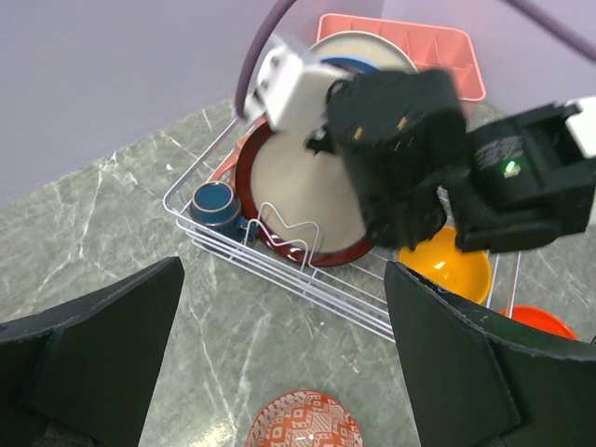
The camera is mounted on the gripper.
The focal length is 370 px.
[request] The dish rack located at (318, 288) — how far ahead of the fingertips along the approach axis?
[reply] 172 millimetres.
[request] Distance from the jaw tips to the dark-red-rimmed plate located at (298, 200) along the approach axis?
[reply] 249 millimetres.
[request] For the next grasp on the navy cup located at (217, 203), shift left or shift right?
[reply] Left.
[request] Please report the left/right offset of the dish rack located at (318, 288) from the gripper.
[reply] 33 millimetres right.
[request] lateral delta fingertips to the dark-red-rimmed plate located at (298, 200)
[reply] 5 millimetres right.
